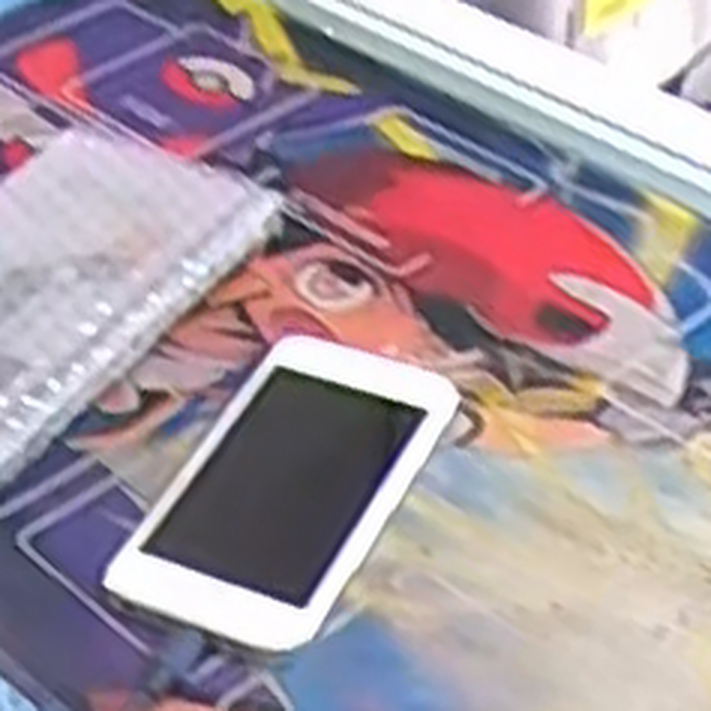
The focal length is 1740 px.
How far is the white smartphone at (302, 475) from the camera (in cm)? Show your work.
Edge pixels: (371, 353), (196, 631)
Physical span across the view ≈ 9.4 cm
Span in pixels = √((371 − 196)² + (631 − 353)²) = 328 px
Distance from the camera = focal length × physical span ÷ span in pixels = 1740 × 9.4 ÷ 328 = 49.9 cm
